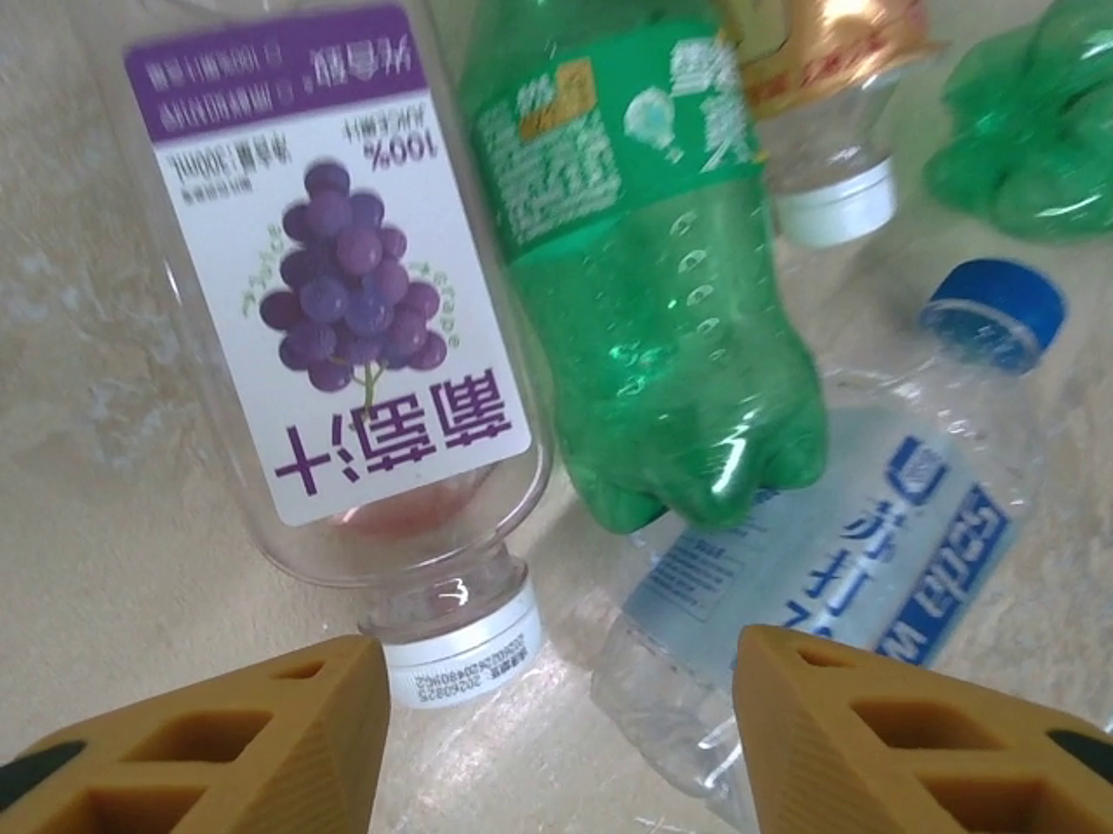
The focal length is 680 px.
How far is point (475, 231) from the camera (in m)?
0.142
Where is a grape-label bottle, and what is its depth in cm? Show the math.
Location: (291, 143)
Edge pixels: (200, 375), (487, 280)
Size in pixels = √((487 − 200)² + (375 − 280)²) = 302 px
Real size ≈ 6.0 cm
Distance = focal length × real size / size in pixels = 680 × 6.0 / 302 = 13.5 cm
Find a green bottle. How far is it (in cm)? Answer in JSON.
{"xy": [616, 146], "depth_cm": 12.7}
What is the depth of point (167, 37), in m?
0.123
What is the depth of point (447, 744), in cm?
18.6
